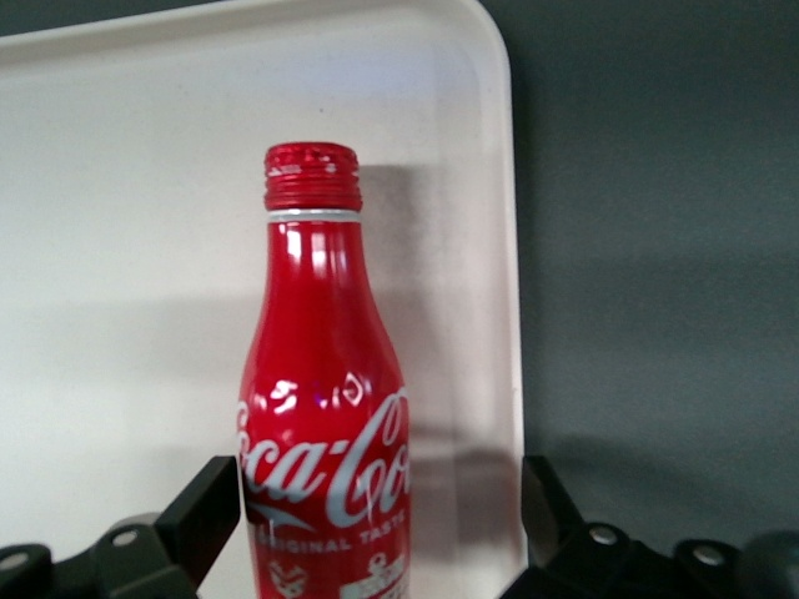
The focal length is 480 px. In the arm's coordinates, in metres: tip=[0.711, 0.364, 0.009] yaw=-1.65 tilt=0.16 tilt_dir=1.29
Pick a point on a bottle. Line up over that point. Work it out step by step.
Bottle: pixel (322, 406)
Going straight down, the gripper lands at: (375, 465)
Error right in the image ≈ -0.006 m
Error up in the image ≈ 0.029 m
Image right, in the arm's axes = (cos(yaw), sin(yaw)) = (cos(-1.65), sin(-1.65)) = (-0.079, -0.997)
Image up, in the arm's axes = (-sin(yaw), cos(yaw)) = (0.997, -0.079)
Move = error right × image right + error up × image up = -0.006 × (-0.079, -0.997) + 0.029 × (0.997, -0.079) = (0.029, 0.004) m
Target = tip + move = (0.711, 0.364) + (0.029, 0.004) = (0.740, 0.368) m
Length of the move = √(0.029² + 0.004²) = 0.029 m
Lined up before the move (within 0.02 m)? 0.029 ≥ 0.02, so no
